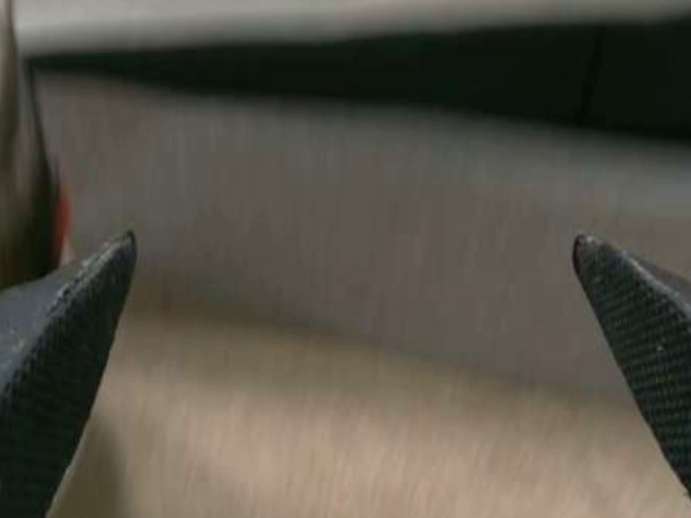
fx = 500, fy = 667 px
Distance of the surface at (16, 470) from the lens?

0.075 m.

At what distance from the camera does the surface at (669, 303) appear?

0.096 m.

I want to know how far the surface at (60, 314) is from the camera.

0.085 m.

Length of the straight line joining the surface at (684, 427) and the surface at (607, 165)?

0.333 m.

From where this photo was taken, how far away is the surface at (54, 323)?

0.084 m.

